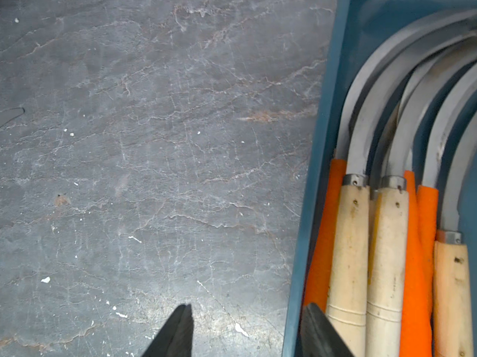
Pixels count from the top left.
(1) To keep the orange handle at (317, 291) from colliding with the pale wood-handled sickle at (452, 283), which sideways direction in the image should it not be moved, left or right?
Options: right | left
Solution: right
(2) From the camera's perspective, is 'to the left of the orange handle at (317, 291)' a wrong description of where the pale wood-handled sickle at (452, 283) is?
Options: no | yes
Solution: yes
